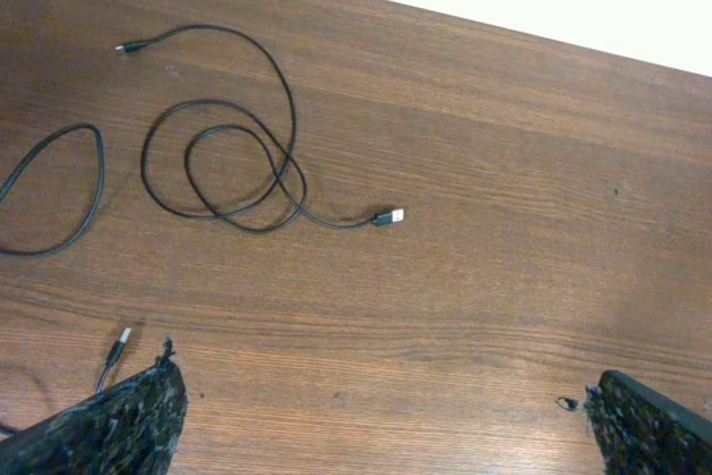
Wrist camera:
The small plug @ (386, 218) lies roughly 341mm from the fingertips.
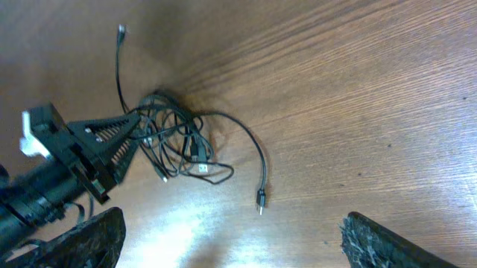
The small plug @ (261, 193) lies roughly 239mm from the fingertips.
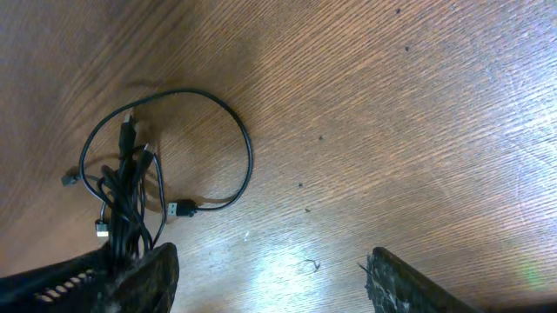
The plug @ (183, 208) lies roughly 201mm from the fingertips.
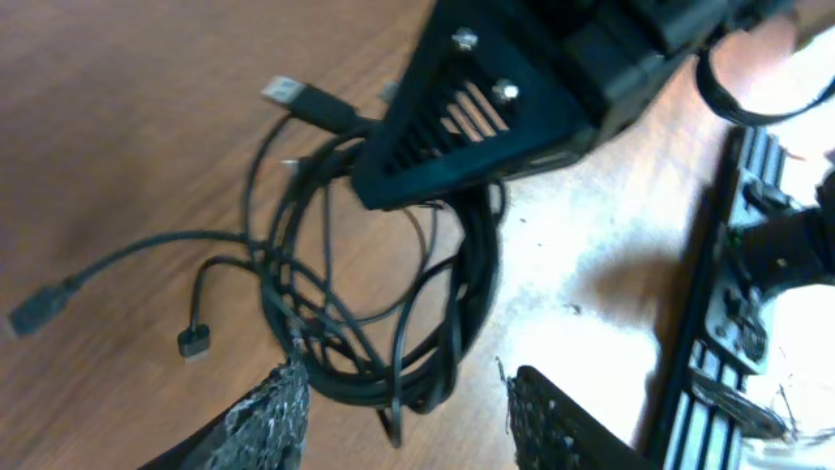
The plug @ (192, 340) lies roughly 187mm from the fingertips.
